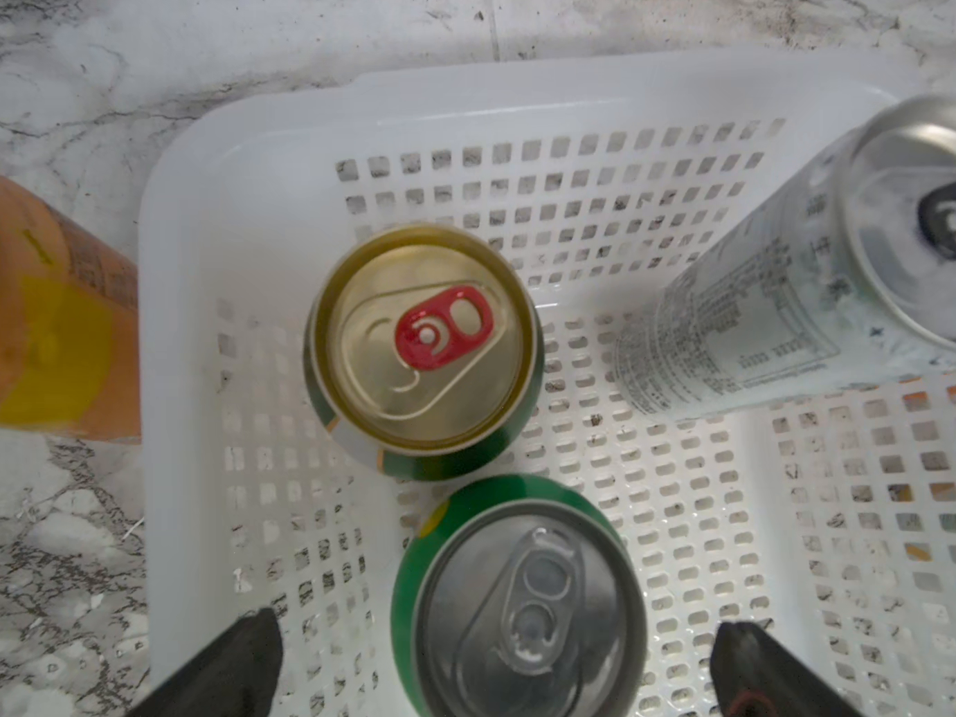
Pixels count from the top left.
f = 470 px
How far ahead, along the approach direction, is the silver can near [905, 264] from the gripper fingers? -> Roughly 0.033 metres.
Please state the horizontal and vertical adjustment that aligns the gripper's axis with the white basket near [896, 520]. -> 0.158 metres to the right, 0.042 metres down.
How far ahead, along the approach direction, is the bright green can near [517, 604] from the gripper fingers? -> Roughly 0.011 metres.
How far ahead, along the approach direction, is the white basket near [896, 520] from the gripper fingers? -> Roughly 0.077 metres.
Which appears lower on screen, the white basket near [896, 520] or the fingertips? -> The fingertips.
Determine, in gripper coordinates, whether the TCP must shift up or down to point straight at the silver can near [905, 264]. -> Up.
